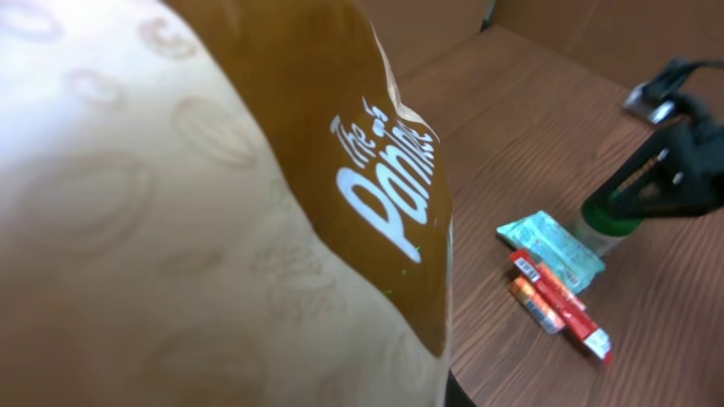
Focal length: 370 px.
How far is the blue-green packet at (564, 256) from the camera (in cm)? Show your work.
Real size ≈ 12.1 cm
Endpoints: (517, 220), (592, 277)
Apparent size = √((592 - 517)² + (277 - 220)²) = 94 px
Distance = focal length × real size / apparent size = 370 × 12.1 / 94 = 47.6 cm
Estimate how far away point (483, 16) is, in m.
0.834
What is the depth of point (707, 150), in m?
0.276
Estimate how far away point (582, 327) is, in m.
0.433
